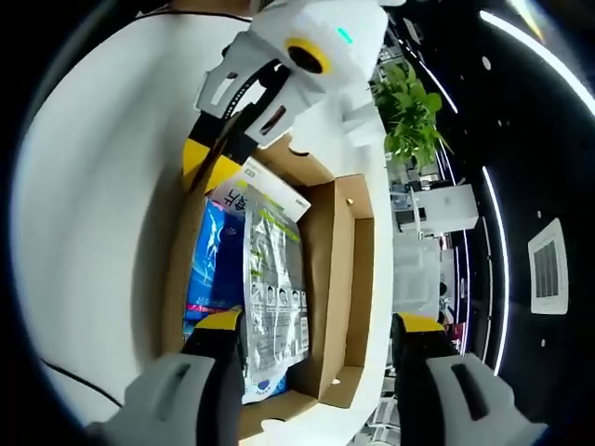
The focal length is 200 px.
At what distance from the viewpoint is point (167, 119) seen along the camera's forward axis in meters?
0.158

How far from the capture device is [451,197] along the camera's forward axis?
4.469 m

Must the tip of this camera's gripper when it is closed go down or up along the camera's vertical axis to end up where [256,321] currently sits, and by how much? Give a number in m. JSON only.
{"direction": "down", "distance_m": 0.025}

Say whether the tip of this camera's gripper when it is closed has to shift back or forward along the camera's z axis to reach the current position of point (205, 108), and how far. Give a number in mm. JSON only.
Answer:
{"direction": "back", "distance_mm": 24}

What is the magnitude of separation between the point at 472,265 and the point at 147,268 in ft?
21.069

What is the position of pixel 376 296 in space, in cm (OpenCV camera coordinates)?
(23.6, 24.9, 63.6)

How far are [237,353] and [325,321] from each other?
15.3cm

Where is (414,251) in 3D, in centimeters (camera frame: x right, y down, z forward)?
(56.7, 13.6, 96.2)

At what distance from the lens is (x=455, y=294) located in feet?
14.460

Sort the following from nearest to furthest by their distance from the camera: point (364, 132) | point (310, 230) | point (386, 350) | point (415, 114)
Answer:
point (310, 230) → point (415, 114) → point (364, 132) → point (386, 350)

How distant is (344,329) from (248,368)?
199 millimetres

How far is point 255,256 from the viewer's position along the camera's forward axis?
0.515 ft

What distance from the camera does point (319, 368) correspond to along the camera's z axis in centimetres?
18.5

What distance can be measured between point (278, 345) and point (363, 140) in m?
0.650

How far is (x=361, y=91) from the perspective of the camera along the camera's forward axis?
99.7 cm

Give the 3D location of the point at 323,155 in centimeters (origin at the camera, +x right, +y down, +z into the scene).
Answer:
(3.3, -16.7, 44.3)

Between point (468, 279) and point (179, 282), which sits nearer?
point (179, 282)

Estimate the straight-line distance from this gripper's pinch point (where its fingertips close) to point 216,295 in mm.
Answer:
86

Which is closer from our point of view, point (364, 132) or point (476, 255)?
point (364, 132)

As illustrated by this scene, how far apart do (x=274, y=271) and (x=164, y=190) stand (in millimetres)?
144

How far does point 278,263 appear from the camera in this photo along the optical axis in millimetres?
185

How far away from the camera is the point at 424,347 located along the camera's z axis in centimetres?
6.4

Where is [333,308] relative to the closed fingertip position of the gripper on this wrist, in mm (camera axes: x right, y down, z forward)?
(17, 47, 101)

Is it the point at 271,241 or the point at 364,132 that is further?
the point at 364,132

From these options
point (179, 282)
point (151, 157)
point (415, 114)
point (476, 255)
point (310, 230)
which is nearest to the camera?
point (179, 282)

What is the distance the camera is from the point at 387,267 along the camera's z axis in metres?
0.779

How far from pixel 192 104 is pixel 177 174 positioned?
0.103 meters
